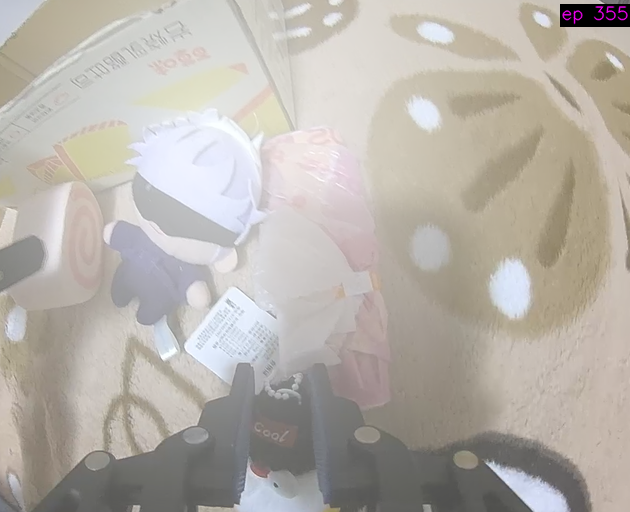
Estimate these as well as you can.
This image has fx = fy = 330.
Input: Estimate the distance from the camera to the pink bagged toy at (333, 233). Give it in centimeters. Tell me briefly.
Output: About 13.7 centimeters from the camera.
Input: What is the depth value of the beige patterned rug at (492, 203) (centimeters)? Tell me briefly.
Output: 14.9 centimeters, roughly.
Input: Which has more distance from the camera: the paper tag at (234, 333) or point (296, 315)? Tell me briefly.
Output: Probably the paper tag at (234, 333).
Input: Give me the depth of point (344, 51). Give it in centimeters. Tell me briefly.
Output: Somewhere near 18.7 centimeters.
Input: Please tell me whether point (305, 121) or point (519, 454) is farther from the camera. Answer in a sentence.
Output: Point (305, 121) is further away.
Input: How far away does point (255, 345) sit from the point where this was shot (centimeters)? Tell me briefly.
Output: Depth: 15.1 centimeters.
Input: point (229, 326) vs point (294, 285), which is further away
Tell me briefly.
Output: point (229, 326)
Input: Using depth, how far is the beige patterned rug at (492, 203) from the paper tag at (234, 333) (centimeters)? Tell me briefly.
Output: Approximately 14.7 centimeters.
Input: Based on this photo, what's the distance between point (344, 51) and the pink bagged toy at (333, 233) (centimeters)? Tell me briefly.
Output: Estimated: 13.9 centimeters.
